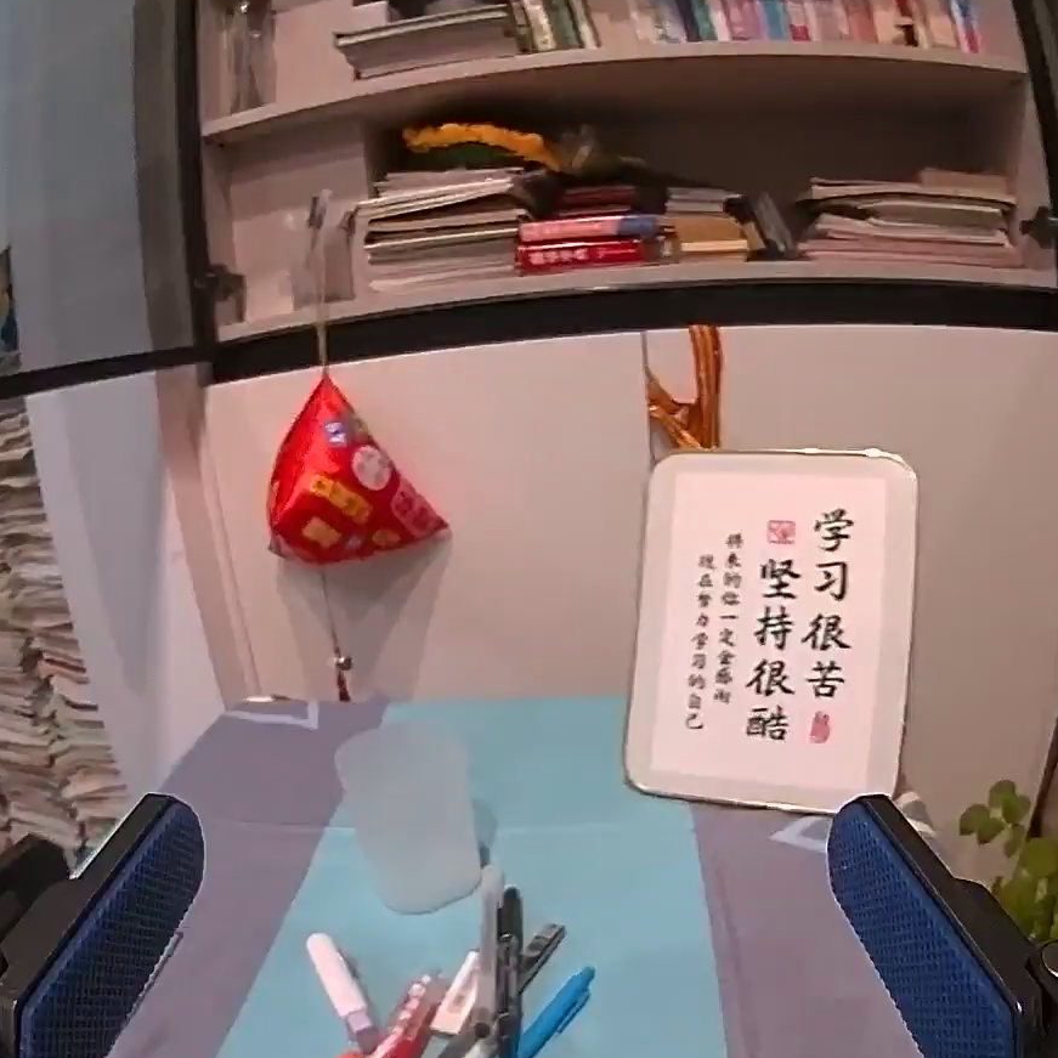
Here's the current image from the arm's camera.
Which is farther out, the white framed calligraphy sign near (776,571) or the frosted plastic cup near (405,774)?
That would be the white framed calligraphy sign.
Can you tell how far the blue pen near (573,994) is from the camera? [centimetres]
The depth is 33.4 cm.
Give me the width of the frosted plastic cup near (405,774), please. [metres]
I'd put it at 0.068 m.
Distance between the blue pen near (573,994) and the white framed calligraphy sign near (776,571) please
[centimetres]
Roughly 29.8 cm in a straight line.
